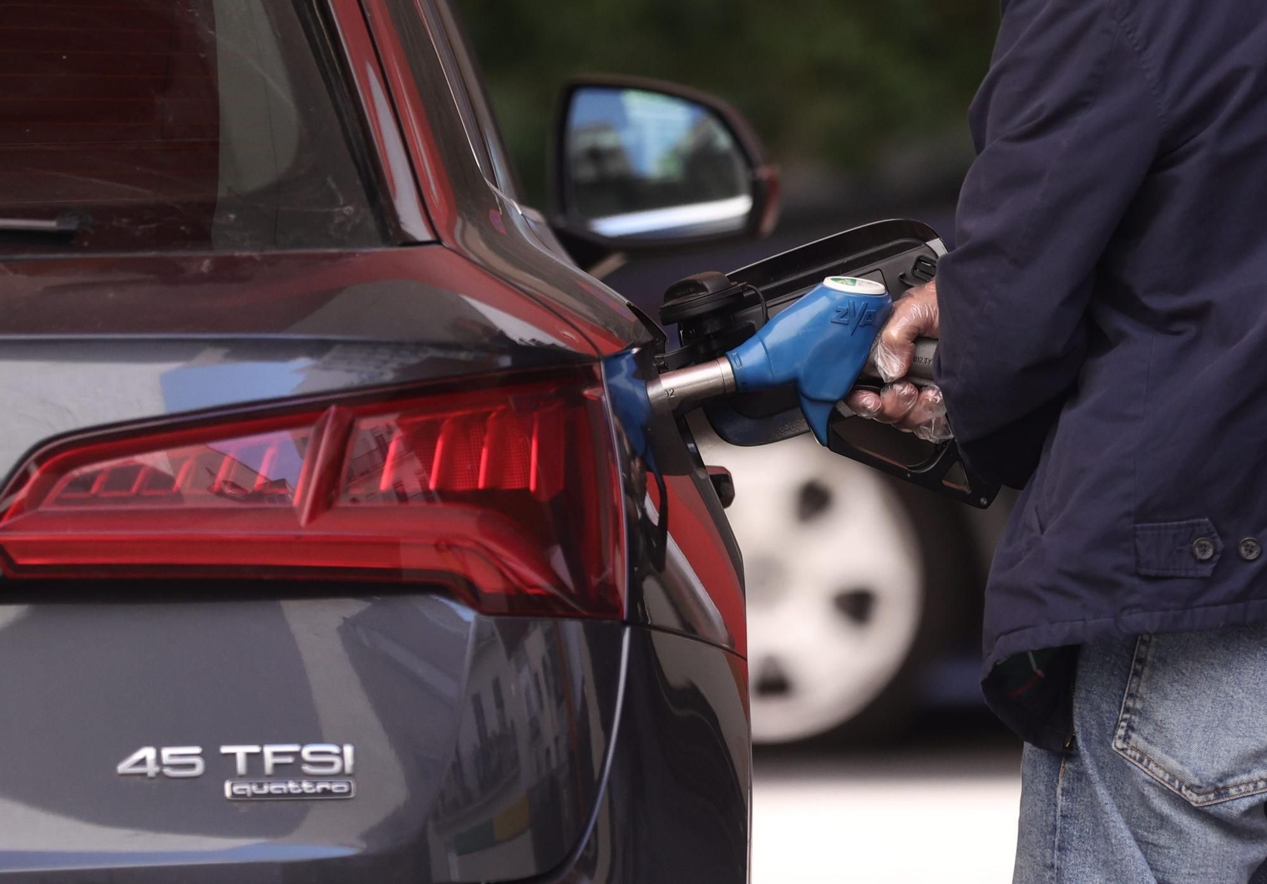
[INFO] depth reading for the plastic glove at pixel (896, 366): 5.6 feet.
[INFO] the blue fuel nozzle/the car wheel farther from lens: The car wheel.
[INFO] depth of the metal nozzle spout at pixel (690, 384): 5.4 feet.
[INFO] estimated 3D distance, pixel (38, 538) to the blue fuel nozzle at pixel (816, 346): 2.0 feet.
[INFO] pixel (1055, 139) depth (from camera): 4.9 feet.
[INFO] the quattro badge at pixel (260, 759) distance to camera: 4.5 feet.
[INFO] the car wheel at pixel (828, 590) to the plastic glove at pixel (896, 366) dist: 3.8 feet.
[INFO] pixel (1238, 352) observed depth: 4.8 feet.
